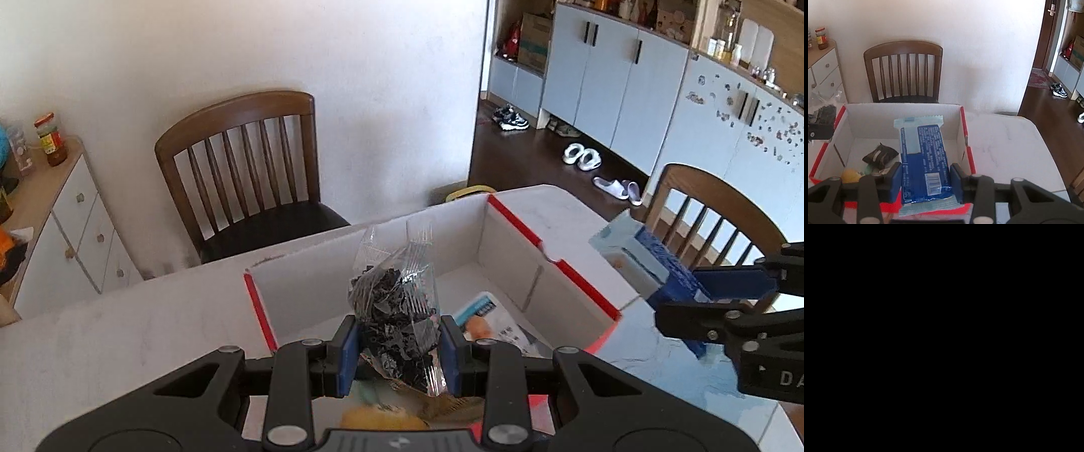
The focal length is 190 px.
Question: Compute the depth of the flat blue snack packet @ (924, 157) in camera coordinates.
Answer: 144 millimetres

Question: Compute the depth of the spot at pixel (937, 87) in camera coordinates.
Answer: 1189 millimetres

Question: Compute the depth of the pale marble tabletop @ (1004, 149) in camera coordinates.
Answer: 477 millimetres

Question: Compute the depth of the brown wooden chair @ (903, 70) in camera coordinates.
Answer: 1133 millimetres

Question: Compute the depth of the dark wrapped packet @ (880, 156) in camera coordinates.
Answer: 388 millimetres

Question: Compute the depth of the spot at pixel (873, 138) in camera coordinates.
Answer: 470 millimetres

